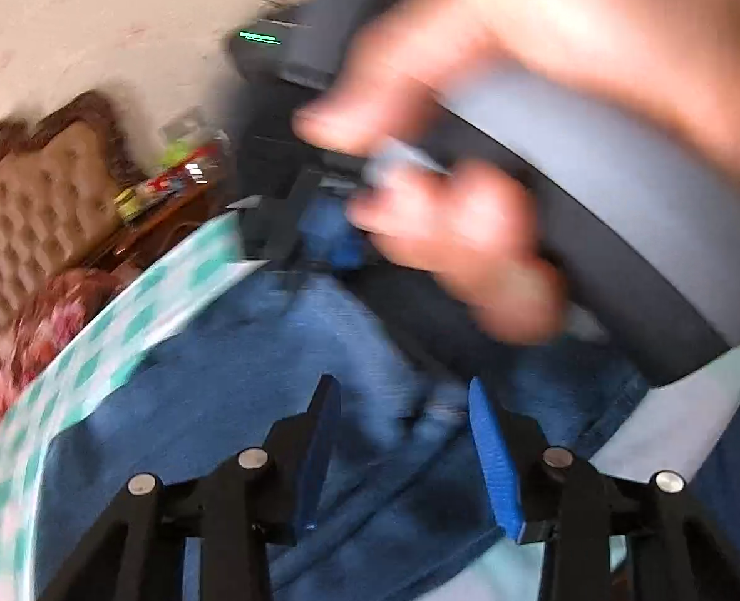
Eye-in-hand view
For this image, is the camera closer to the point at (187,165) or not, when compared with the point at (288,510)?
No
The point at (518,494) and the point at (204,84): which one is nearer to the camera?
point at (518,494)
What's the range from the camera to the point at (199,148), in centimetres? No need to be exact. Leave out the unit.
112
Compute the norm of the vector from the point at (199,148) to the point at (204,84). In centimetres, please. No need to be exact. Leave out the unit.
31
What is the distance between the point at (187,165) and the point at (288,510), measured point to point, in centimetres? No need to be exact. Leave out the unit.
126
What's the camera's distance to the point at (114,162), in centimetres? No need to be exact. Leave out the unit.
110
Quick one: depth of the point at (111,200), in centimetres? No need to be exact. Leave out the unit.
113
